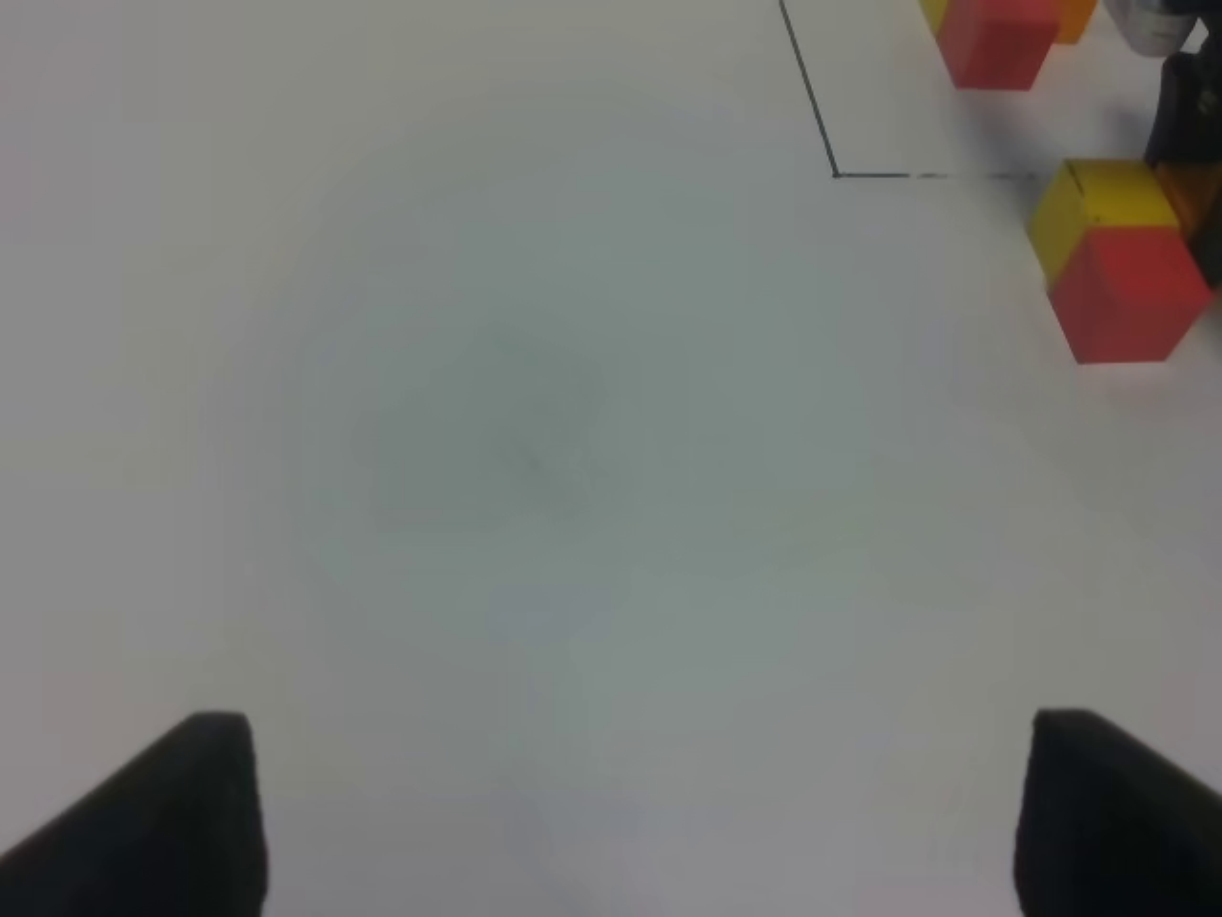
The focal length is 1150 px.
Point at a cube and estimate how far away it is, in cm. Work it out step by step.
Location: (1131, 295)
Opposite edges: (1130, 228), (1130, 362)
Size in the image = 362 - 228 = 134 px
Physical size ~ 5.3 cm
Depth = focal length * physical size / size in the image = 1150 * 5.3 / 134 = 45.5 cm
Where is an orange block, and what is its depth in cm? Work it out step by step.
Location: (1190, 186)
Opposite edges: (1188, 165), (1188, 237)
Size in the image = 237 - 165 = 72 px
Physical size ~ 2.9 cm
Depth = focal length * physical size / size in the image = 1150 * 2.9 / 72 = 46.3 cm
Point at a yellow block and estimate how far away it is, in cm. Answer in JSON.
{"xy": [1096, 191], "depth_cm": 47.3}
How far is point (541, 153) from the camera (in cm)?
51.1
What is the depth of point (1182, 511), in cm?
43.6
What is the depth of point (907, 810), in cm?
36.0
